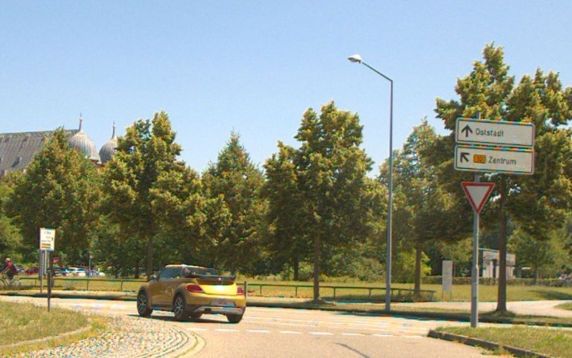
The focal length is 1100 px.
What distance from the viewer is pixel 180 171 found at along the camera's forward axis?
192 feet

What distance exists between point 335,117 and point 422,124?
7758mm

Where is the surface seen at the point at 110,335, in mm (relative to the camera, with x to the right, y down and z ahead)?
(-3099, 2641, 19240)

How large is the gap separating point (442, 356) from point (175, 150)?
134 feet

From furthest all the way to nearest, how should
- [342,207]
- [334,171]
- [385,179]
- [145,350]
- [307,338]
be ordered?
[385,179] > [334,171] > [342,207] > [307,338] > [145,350]

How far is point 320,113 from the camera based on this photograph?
52.7 meters

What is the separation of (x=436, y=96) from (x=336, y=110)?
8440 millimetres

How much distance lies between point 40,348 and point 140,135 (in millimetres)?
43031

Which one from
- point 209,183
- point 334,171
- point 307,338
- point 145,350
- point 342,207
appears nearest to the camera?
point 145,350

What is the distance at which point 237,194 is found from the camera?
63217mm

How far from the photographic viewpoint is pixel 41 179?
219 ft

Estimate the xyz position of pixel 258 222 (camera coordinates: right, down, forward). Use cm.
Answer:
(-160, 241, 6346)

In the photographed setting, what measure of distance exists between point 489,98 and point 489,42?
228cm

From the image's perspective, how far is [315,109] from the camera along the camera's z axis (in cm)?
5176

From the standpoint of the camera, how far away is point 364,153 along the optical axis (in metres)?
54.3

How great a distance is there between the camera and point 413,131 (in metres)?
59.4

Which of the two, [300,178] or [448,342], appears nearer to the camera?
[448,342]

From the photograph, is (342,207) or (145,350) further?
(342,207)

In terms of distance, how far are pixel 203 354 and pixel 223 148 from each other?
158 ft

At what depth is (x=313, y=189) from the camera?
5139cm

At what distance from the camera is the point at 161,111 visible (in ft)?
193

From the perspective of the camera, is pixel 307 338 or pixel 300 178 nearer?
pixel 307 338

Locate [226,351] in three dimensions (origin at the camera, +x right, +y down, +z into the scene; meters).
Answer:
(-0.99, 2.75, 18.34)
